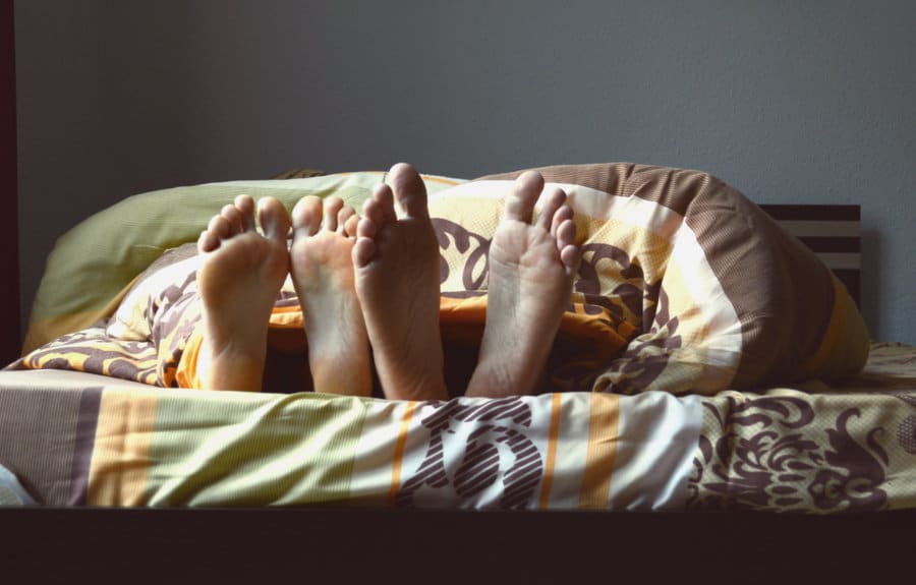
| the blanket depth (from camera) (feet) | 6.0 |
